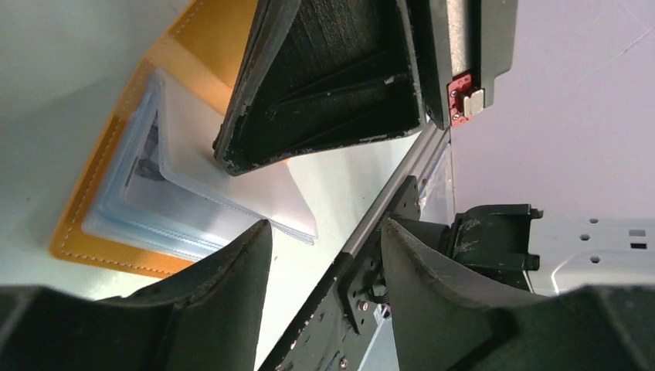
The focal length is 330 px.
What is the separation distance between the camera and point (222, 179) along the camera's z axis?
0.453 feet

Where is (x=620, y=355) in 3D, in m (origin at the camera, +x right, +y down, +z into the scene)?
(0.027, 0.016, 0.031)

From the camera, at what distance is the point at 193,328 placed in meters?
0.063

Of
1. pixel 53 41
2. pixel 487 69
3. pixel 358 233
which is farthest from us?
pixel 358 233

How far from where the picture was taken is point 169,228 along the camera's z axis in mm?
159

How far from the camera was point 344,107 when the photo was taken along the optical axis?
0.121 m

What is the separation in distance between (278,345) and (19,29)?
0.716 feet

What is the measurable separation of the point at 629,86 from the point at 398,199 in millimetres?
359

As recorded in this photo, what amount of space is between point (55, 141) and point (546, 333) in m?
0.152

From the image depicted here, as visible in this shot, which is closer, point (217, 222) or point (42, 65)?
point (42, 65)

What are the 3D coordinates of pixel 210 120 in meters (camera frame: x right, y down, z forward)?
(-0.057, -0.032, 0.159)

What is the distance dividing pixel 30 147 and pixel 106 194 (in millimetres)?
29

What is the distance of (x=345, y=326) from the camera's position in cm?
31.2

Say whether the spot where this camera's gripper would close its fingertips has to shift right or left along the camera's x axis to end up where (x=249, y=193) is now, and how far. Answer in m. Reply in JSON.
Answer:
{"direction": "left", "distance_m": 0.034}

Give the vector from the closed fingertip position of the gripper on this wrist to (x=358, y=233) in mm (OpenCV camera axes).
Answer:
(30, 28, 175)

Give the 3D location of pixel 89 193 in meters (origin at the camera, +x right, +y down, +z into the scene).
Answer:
(-0.094, 0.003, 0.129)

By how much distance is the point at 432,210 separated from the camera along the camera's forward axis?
0.523 m

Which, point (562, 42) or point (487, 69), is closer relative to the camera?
point (487, 69)

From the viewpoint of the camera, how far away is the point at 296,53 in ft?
0.342

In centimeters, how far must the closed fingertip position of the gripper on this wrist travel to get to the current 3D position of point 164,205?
7.7

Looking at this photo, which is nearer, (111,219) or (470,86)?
(470,86)

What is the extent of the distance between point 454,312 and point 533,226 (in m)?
0.267

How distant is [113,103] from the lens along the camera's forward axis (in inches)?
5.26

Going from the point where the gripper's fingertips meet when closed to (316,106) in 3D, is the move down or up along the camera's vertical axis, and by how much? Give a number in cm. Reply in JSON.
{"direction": "up", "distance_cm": 4.7}

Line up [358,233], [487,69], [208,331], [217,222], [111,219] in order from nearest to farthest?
[208,331], [487,69], [111,219], [217,222], [358,233]

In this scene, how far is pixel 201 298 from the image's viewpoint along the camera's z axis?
67mm

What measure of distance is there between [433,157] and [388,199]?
0.181 m
